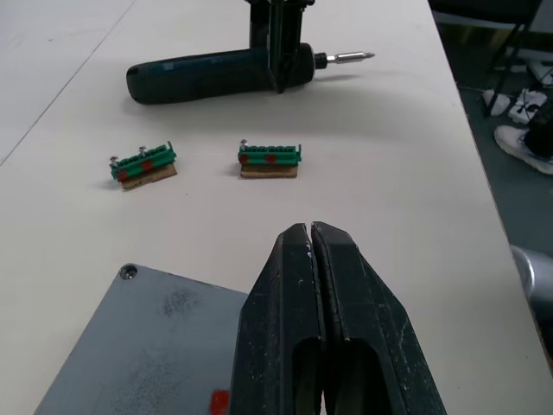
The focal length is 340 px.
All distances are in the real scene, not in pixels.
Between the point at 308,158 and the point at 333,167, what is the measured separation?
0.069 feet

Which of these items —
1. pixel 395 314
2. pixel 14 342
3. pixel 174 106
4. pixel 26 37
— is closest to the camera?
pixel 395 314

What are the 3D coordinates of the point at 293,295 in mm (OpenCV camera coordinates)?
(3, 17, 65)

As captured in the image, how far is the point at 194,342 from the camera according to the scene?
0.441 feet

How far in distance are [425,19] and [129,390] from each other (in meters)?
0.525

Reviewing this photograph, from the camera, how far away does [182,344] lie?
0.440 feet

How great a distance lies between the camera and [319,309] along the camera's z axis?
0.064 metres

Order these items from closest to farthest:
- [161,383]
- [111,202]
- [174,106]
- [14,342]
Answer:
[161,383]
[14,342]
[111,202]
[174,106]

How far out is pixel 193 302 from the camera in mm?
145

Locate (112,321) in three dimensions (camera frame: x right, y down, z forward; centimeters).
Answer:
(-6.8, 4.7, 13.9)

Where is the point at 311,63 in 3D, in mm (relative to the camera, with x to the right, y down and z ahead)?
(33, -134, 317)

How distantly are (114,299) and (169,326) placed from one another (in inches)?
1.12

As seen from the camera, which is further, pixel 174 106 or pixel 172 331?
pixel 174 106

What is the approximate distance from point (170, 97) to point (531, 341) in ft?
1.070

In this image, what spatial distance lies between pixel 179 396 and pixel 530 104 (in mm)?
1793

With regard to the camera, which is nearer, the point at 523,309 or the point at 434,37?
the point at 523,309

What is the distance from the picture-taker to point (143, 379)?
12.6cm

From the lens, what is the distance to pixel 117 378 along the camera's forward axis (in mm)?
127

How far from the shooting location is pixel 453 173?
0.275 metres

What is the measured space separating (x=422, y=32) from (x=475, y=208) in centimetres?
28.5

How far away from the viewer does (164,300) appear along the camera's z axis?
0.478ft

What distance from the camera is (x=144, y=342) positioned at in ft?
0.441
